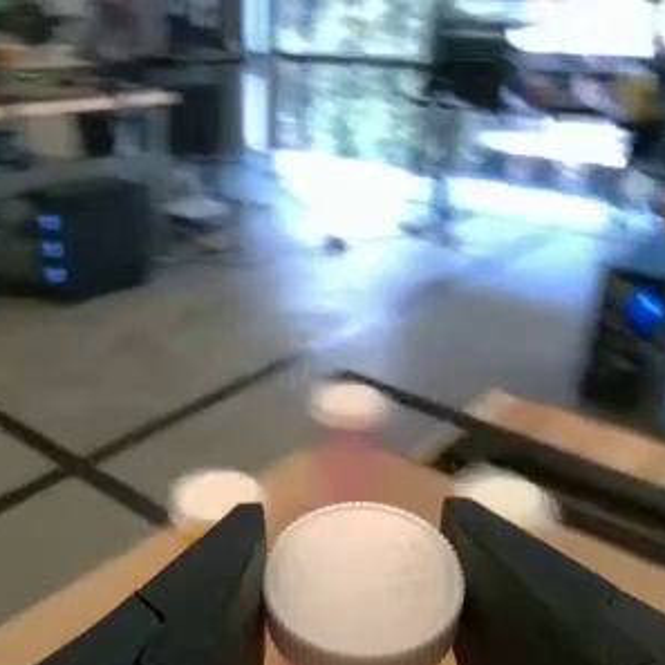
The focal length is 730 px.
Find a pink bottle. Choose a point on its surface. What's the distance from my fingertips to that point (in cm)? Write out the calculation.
Where the fingertips would meet: at (350, 536), depth ≈ 11.0 cm
Pink bottle: at (361, 567), depth ≈ 9.2 cm
Ahead = object depth − fingertip depth = 9.2 − 11.0 = -1.8 cm
Right of the fingertips ≈ 0.0 cm
Down from the fingertips ≈ 0.1 cm
Straight-line distance = √(ahead² + right² + down²) = √((-1.8)² + 0.0² + 0.1²) = 1.8 cm
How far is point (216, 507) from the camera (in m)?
0.214
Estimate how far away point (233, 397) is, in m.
2.425
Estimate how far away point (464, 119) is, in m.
4.213
